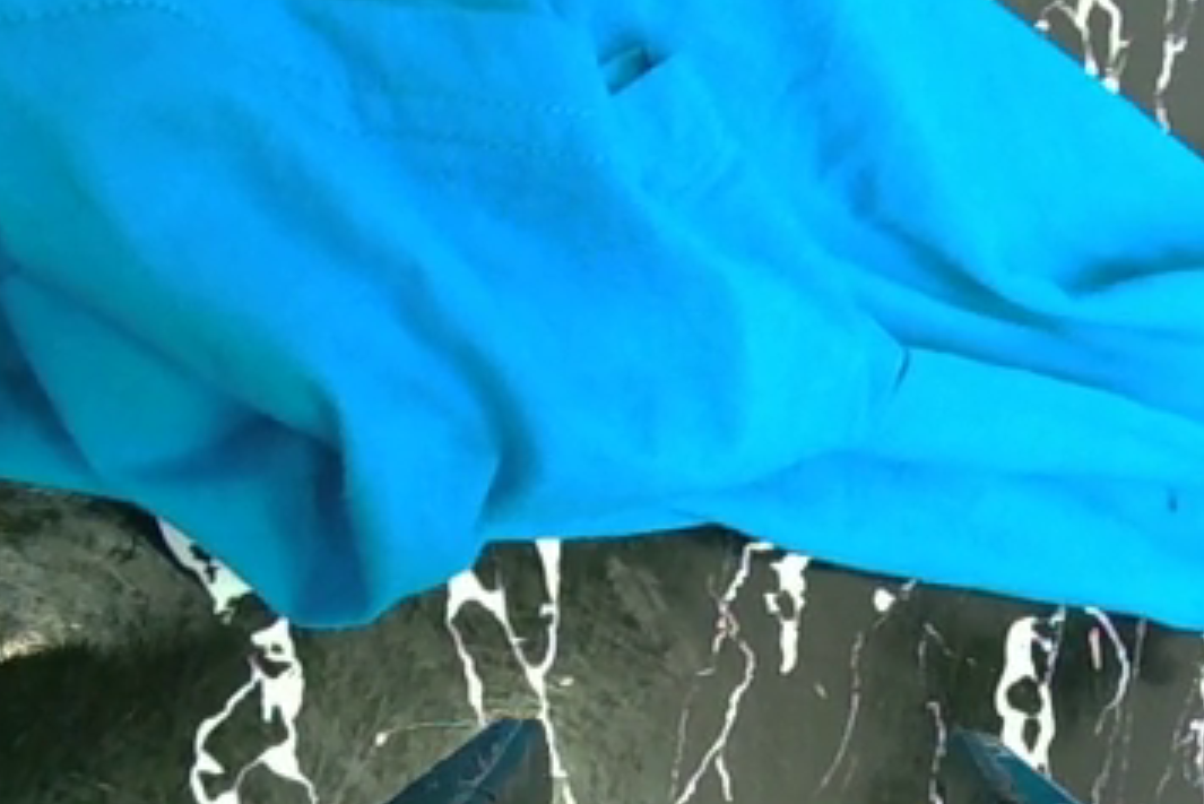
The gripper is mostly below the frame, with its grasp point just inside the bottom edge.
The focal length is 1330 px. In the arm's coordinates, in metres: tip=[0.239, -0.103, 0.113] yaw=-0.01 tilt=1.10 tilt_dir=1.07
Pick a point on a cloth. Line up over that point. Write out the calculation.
Cloth: pixel (371, 178)
Spot straight below the gripper: (338, 721)
Error right in the image ≈ -0.017 m (as if seen from straight overhead; perspective puts the point's pixel right of the landing spot)
Error up in the image ≈ 0.079 m
Image right, in the arm's axes = (cos(yaw), sin(yaw)) = (cos(-0.01), sin(-0.01)) = (1.000, -0.010)
Image up, in the arm's axes = (-sin(yaw), cos(yaw)) = (0.010, 1.000)
Move = error right * image right + error up * image up = -0.017 * (1.000, -0.010) + 0.079 * (0.010, 1.000) = (-0.016, 0.079) m
New position = tip + move = (0.239, -0.103) + (-0.016, 0.079) = (0.223, -0.024) m
Distance to move = sqrt((-0.016)^2 + 0.079^2) = 0.081 m
Lined up already (within 0.02 m)? 0.081 >= 0.02, so no
